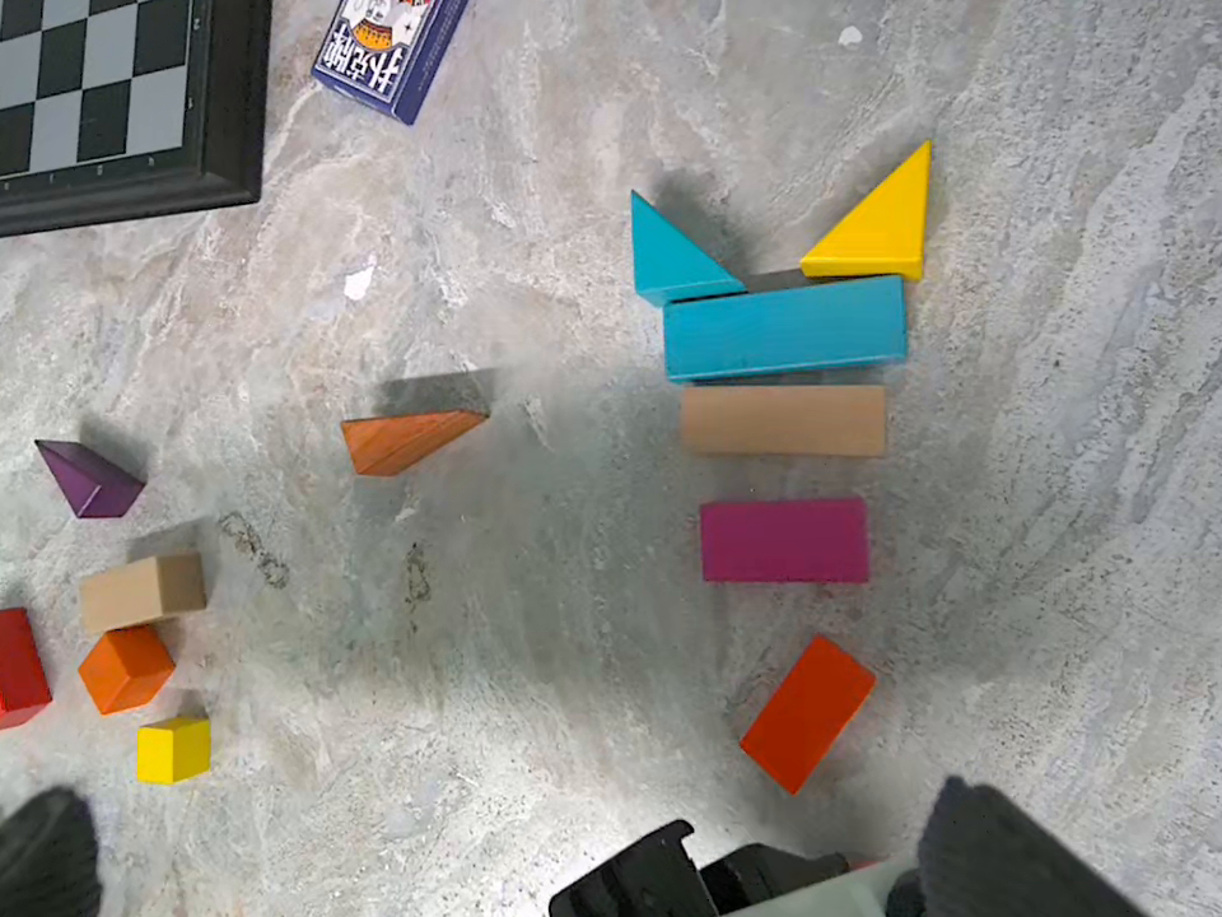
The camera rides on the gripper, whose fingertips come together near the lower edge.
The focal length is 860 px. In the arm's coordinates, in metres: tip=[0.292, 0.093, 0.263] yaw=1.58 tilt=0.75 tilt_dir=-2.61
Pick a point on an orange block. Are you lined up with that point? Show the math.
Orange block: pixel (822, 696)
Spot straight below the gripper: (793, 672)
Offset right in the image ≈ 0.010 m
Offset up in the image ≈ -0.007 m
Image right, in the arm's axes = (cos(yaw), sin(yaw)) = (cos(1.58), sin(1.58)) = (-0.009, 1.000)
Image up, in the arm's axes = (-sin(yaw), cos(yaw)) = (-1.000, -0.009)
Move = offset right × image right + offset up × image up = 0.010 × (-0.009, 1.000) + (-0.007) × (-1.000, -0.009) = (0.007, 0.010) m
Target = tip + move = (0.292, 0.093) + (0.007, 0.010) = (0.299, 0.103) m
Distance to move = √(0.007² + 0.010²) = 0.012 m
Lined up (within 0.02 m)? 0.012 < 0.02, so yes
